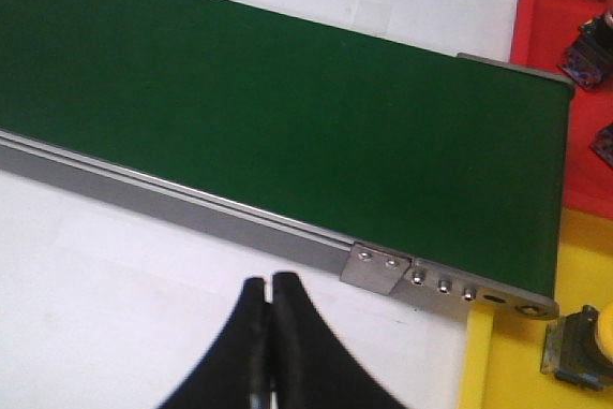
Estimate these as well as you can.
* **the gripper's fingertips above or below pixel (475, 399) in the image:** above
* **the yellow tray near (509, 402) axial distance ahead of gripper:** 16 cm
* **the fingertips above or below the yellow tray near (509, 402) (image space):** above
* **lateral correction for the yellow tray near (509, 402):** right
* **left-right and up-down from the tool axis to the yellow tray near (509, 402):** 14 cm right; 17 cm down
